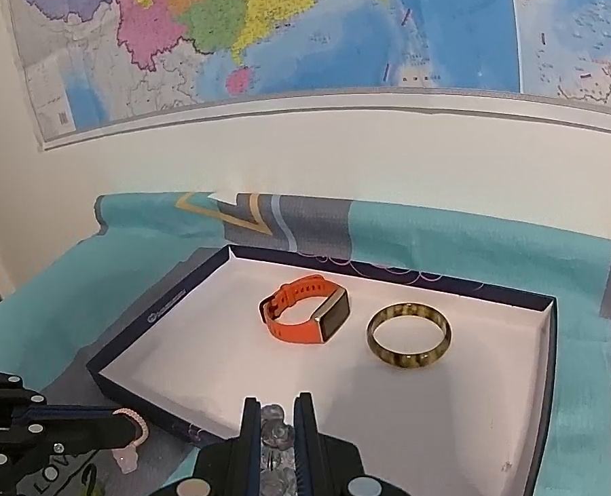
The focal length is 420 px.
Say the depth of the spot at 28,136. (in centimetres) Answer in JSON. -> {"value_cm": 69.1}
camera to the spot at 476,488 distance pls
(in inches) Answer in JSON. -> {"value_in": 7.1}
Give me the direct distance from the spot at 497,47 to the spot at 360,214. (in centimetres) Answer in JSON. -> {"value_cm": 20.6}
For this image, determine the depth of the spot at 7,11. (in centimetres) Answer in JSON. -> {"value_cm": 53.9}
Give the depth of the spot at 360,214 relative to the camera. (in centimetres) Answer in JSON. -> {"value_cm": 40.3}
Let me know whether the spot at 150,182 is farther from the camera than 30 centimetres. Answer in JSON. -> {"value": true}
